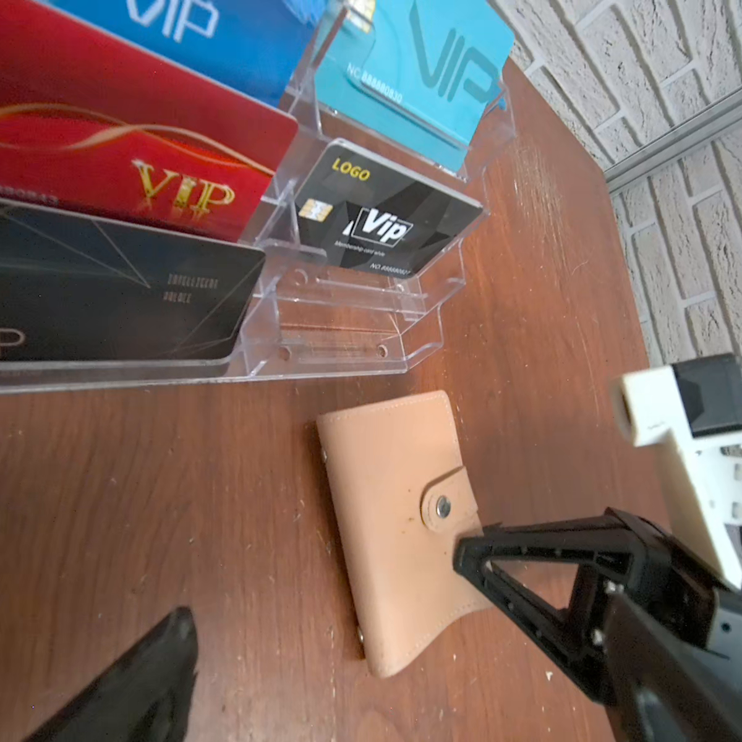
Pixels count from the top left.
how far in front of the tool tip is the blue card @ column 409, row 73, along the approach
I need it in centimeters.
13.2 cm
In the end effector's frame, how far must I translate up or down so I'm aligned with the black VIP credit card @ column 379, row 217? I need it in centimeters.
6.8 cm up
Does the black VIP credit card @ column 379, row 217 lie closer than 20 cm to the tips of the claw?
yes
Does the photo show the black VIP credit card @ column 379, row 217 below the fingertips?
no
